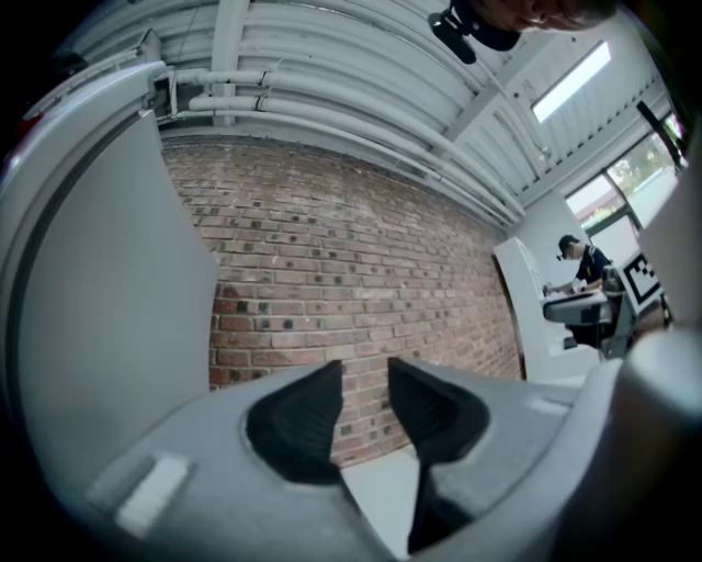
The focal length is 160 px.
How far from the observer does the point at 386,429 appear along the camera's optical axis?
1.678ft

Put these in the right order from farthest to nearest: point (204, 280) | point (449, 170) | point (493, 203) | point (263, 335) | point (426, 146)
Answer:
point (493, 203) > point (426, 146) > point (449, 170) > point (263, 335) > point (204, 280)

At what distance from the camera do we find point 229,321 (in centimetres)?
46.0

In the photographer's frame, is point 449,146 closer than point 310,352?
No

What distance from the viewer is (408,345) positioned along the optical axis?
2.277 ft

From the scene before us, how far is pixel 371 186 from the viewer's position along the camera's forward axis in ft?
3.35

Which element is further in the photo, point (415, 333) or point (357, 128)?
point (357, 128)

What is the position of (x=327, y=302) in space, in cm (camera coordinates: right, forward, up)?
(-12.2, 62.5, -9.7)

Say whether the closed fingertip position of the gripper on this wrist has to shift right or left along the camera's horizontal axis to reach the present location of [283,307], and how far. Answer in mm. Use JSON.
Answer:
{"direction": "left", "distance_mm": 276}

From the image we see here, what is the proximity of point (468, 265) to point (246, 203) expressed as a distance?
1.49m

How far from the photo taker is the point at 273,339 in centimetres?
49.9

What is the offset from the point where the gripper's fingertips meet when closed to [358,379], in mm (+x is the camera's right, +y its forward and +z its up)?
(-12, 448, -326)

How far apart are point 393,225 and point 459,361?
2.839 feet

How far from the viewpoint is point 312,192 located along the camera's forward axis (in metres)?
0.80

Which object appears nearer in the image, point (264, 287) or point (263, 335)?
point (263, 335)

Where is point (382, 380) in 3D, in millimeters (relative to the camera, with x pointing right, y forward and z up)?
(91, 590, -408)

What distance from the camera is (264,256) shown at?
0.59 metres

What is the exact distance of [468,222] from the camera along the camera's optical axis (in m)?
1.50

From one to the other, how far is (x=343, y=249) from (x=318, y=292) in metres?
0.24

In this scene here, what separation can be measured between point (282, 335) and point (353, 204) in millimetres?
741

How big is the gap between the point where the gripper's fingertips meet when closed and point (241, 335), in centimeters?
54.5

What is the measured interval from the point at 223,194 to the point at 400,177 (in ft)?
4.13

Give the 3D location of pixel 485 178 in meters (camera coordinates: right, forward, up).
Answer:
(1.236, 1.248, 0.970)

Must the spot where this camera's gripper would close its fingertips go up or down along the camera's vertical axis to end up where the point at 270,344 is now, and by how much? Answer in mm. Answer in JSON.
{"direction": "down", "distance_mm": 169}

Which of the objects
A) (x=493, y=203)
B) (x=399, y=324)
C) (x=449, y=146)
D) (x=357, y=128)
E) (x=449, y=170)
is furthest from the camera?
(x=493, y=203)

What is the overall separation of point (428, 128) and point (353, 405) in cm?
163.3

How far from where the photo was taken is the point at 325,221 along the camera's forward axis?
761mm
